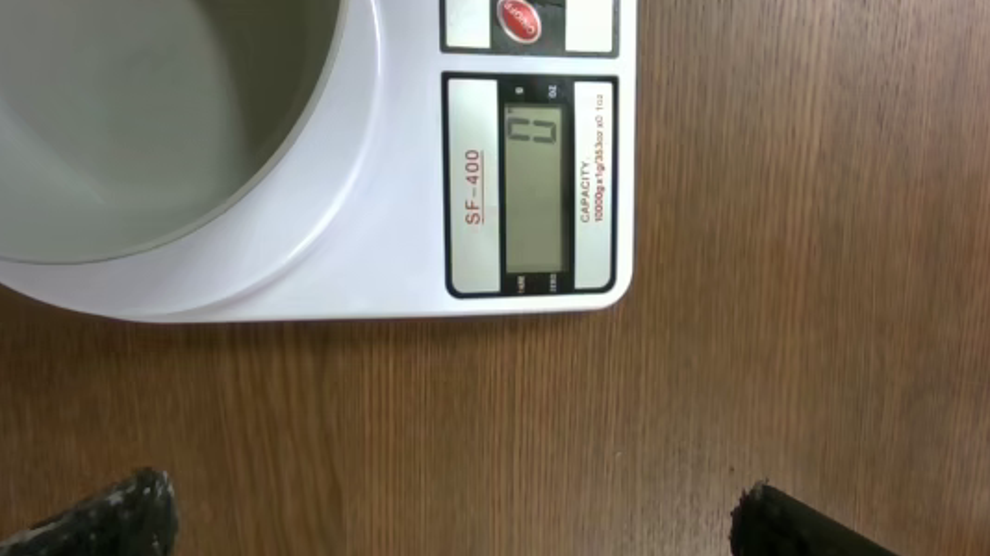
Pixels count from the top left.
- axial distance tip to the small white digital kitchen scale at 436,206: 0.108 m
